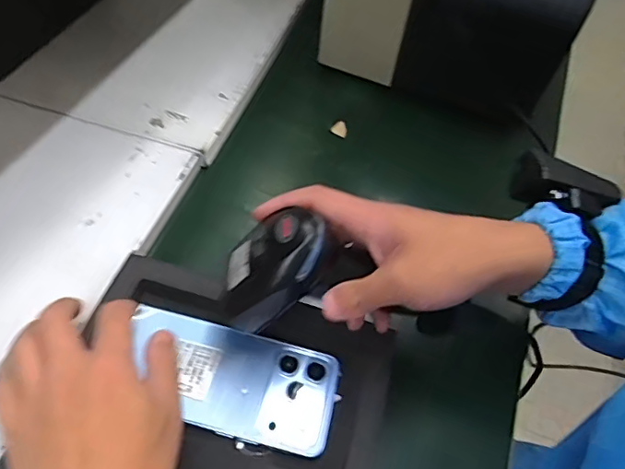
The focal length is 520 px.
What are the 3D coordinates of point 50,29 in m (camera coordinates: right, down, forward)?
(-0.314, -0.245, 0.613)

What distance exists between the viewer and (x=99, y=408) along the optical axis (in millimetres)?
275

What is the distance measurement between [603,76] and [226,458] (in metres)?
1.81

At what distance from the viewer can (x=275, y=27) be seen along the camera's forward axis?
666 mm

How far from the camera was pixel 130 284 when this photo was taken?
1.304 ft

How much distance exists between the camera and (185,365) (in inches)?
14.63

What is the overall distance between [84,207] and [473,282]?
333mm

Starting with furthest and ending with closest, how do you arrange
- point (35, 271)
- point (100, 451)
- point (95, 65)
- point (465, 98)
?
point (95, 65) > point (465, 98) > point (35, 271) > point (100, 451)

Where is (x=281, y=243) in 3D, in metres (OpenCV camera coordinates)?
(-0.019, 0.006, 0.320)

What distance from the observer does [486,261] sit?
0.32 meters

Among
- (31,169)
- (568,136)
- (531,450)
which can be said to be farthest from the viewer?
(568,136)

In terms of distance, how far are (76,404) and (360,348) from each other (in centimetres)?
22.4

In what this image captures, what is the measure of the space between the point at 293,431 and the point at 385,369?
0.10m

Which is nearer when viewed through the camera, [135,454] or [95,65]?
[135,454]

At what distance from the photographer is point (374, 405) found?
1.326 ft

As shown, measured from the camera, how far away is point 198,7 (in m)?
0.73

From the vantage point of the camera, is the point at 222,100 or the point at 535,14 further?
the point at 222,100

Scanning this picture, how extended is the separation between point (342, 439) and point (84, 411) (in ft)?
0.59

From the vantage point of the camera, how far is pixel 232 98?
0.57 m

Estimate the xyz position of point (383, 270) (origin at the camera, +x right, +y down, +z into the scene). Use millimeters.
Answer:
(44, 22, 322)

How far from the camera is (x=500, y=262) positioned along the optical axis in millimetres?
319

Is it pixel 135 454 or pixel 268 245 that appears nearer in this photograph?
pixel 135 454

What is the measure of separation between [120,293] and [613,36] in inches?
72.47
